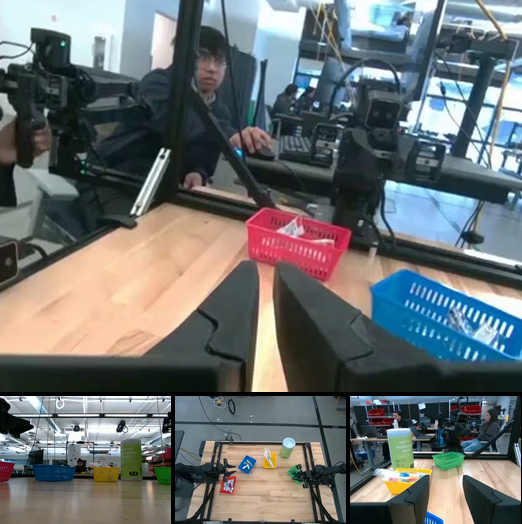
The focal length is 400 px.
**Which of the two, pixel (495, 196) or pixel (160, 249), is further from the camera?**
pixel (495, 196)

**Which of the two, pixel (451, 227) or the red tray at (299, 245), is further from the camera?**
pixel (451, 227)

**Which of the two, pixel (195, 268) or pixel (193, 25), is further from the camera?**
pixel (193, 25)

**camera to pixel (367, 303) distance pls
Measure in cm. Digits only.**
54.7

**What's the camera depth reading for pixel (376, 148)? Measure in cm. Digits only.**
59.3

